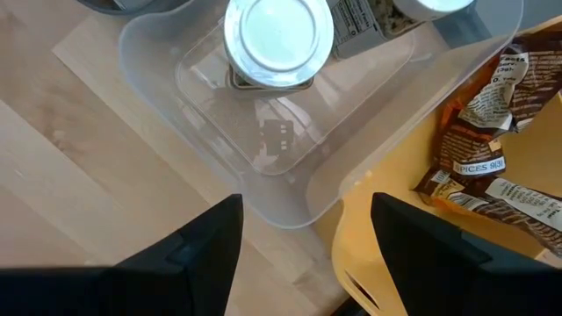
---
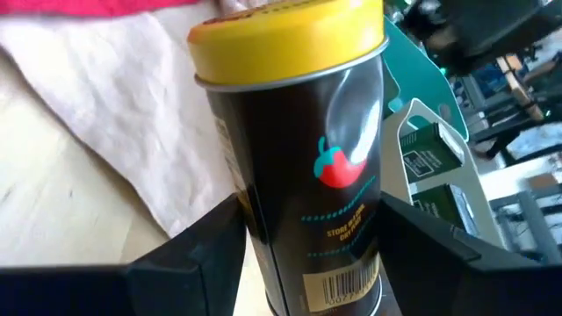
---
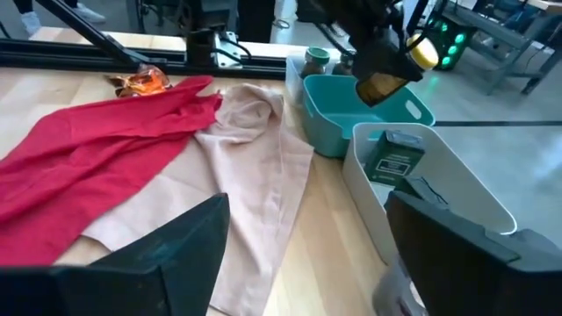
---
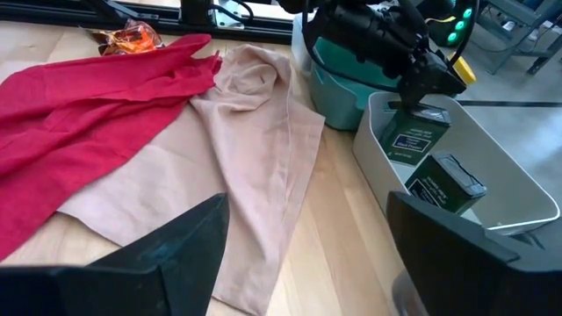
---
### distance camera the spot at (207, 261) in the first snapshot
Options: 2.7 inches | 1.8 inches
2.7 inches

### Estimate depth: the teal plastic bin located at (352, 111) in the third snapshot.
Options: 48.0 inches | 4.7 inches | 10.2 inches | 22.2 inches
22.2 inches

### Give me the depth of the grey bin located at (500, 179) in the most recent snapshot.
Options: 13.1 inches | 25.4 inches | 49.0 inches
13.1 inches

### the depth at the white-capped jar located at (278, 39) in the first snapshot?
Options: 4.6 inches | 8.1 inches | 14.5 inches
4.6 inches

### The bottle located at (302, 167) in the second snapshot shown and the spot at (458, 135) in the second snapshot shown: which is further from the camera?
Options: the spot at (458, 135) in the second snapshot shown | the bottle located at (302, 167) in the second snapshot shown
the spot at (458, 135) in the second snapshot shown

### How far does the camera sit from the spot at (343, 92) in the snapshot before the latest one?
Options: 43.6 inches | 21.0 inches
21.0 inches

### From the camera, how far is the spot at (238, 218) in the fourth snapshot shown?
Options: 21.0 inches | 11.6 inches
11.6 inches

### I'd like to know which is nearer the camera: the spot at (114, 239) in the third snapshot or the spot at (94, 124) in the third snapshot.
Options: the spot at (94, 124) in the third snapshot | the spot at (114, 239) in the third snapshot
the spot at (114, 239) in the third snapshot

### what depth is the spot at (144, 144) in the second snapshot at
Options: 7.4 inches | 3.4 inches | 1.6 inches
7.4 inches

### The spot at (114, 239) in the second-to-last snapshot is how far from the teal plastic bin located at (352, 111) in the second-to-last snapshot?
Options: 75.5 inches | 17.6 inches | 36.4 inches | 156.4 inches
17.6 inches

